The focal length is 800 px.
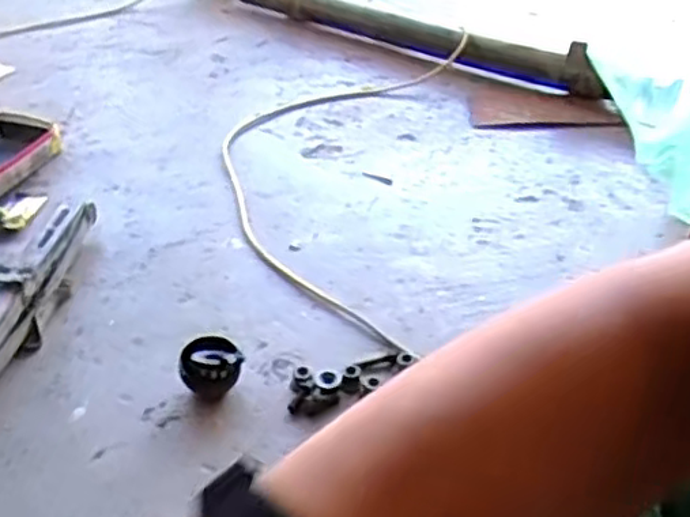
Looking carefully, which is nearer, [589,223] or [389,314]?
[389,314]

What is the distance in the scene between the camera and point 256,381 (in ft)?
3.03

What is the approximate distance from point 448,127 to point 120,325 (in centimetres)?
69.0

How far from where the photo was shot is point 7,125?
1352 mm

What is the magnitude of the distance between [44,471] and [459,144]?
0.85 m

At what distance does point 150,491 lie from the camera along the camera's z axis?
2.638 feet

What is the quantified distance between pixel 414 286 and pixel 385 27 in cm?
73.0

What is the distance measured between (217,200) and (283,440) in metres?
0.47

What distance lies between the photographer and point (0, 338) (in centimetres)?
91.7

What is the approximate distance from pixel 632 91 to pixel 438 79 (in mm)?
576

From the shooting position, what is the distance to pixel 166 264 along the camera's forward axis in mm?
1101

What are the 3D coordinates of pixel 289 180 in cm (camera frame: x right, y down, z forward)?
(-8.8, -12.4, 126.5)

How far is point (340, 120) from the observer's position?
4.666ft

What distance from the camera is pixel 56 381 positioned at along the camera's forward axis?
36.26 inches

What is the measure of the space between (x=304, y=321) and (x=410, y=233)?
0.809ft

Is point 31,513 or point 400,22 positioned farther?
point 400,22

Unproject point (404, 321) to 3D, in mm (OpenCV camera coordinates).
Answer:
(76, 80, 1019)

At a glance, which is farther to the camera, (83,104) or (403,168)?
(83,104)

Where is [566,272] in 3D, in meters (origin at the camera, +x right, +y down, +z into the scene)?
(0.296, 0.019, 1.086)

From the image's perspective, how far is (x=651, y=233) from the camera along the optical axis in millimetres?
1170

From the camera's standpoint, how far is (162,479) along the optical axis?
81.6cm

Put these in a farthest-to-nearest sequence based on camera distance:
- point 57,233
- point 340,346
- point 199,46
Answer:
1. point 199,46
2. point 57,233
3. point 340,346

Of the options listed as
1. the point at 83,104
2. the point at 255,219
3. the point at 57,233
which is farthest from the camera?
the point at 83,104
